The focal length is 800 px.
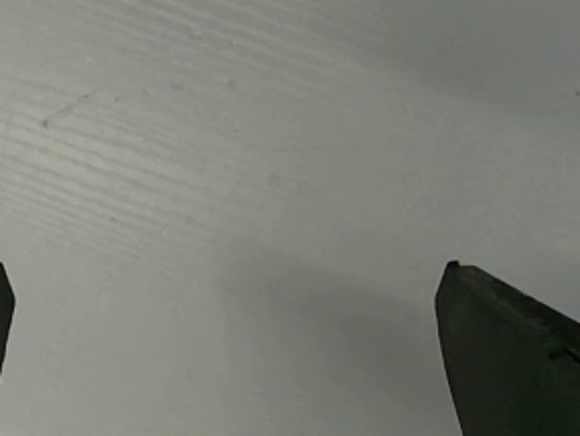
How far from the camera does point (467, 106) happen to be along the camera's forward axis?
0.689 feet

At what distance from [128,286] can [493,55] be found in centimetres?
13.1

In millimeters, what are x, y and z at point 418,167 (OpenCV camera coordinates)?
(34, -14, 219)

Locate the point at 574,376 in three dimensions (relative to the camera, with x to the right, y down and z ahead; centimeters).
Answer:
(3.2, 1.8, 9.3)

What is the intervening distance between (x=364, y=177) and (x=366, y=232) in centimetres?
1.6

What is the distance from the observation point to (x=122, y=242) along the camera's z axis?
0.822 feet

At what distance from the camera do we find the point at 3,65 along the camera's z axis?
9.43 inches

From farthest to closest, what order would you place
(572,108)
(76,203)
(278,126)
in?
(76,203)
(278,126)
(572,108)

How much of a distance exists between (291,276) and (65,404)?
0.10 m

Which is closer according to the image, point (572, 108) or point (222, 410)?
point (572, 108)

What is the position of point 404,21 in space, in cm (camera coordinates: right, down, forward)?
(2.9, -5.1, 20.6)

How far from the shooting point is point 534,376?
0.343ft

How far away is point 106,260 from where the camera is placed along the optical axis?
0.834 ft

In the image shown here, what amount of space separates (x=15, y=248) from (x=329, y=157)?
4.44 inches

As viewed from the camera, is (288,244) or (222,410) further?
(222,410)

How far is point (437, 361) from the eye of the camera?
237 mm

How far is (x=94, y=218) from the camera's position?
0.25 meters

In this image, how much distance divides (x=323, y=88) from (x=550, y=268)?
0.253 feet

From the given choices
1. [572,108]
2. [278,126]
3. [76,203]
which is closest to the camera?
[572,108]

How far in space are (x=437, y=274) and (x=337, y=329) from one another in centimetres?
3.5

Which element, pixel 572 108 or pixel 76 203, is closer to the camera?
pixel 572 108

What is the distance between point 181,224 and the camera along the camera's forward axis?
243 mm

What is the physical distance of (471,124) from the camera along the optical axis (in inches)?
8.32
